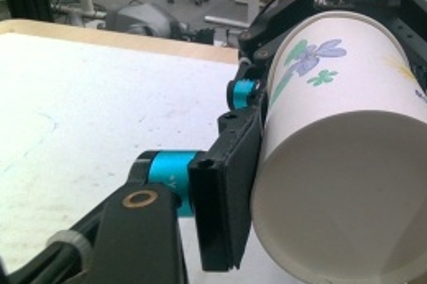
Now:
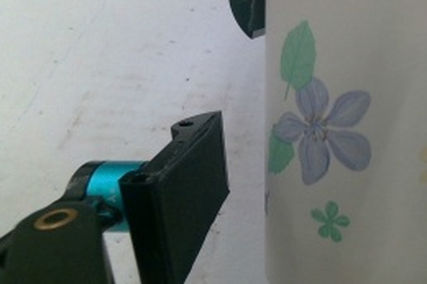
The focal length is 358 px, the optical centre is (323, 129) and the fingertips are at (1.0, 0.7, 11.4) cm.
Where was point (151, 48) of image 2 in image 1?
[87, 179]
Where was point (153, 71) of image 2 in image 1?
[85, 202]
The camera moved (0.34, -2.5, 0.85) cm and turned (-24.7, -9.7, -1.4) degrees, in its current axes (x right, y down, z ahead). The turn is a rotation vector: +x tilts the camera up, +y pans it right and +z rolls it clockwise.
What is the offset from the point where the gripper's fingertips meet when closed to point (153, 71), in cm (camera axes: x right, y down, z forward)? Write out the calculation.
In image 1: (85, 202)
Lens distortion: small
Without the rotation = (85, 202) rotated by (24.7, 9.7, 1.4) degrees = (163, 41)
Parallax in y = 41 - 71 = -30 px
Pixels from centre = 41 - 129 = -88 px
Depth = (focal length * move down - pixels from centre * move ahead) / parallax = (358 * (-2.5) - (-88) * 0.85) / (-30) = (-895 - (-74.8)) / (-30) = -820.2 / (-30) = 27.3 cm
Right of the camera: about -13.1 cm
Down from the camera: about -4.5 cm
Offset = (right, down, depth) - fingertips = (-13.1, -4.5, 27.3) - (1.0, 0.7, 11.4) = (-14.1, -5.2, 15.9) cm
Between the fingers? no
